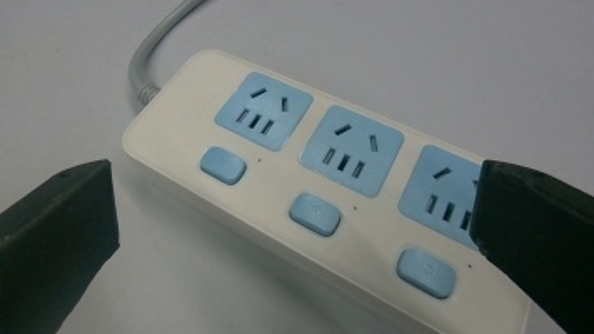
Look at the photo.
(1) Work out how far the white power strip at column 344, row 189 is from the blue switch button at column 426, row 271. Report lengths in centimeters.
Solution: 3.9 cm
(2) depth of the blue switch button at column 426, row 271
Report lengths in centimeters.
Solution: 12.1 cm
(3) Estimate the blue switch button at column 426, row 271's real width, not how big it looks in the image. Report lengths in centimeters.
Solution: 1.2 cm
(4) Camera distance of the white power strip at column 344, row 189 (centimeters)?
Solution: 14.0 cm
